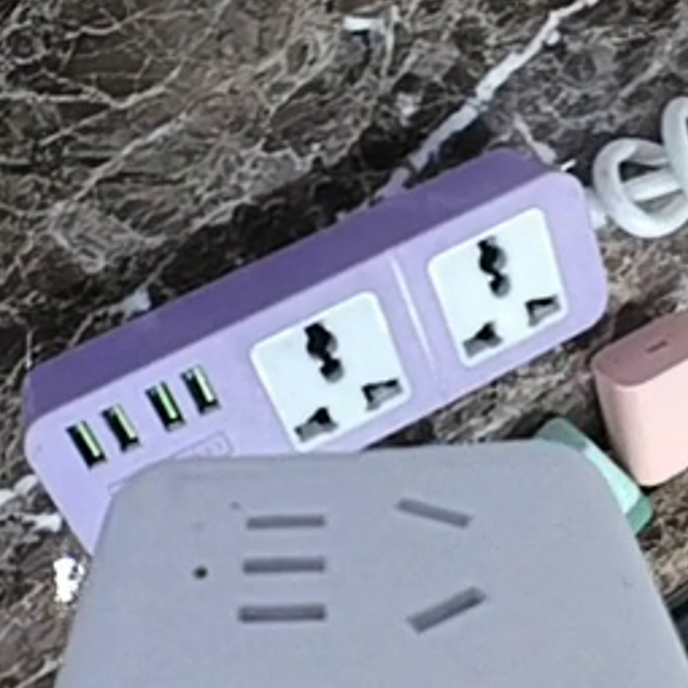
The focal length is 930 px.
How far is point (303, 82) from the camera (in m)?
0.24
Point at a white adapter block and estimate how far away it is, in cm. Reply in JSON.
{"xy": [395, 667], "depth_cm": 7.4}
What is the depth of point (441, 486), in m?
0.10
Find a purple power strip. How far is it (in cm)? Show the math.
Pixel: (430, 292)
Edges: (45, 480), (588, 222)
Apparent span = √((588 − 45)² + (480 − 222)²) = 601 px
Real span ≈ 15.6 cm
Distance = focal length × real span ÷ apparent span = 930 × 15.6 ÷ 601 = 24.1 cm
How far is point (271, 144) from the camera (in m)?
0.24
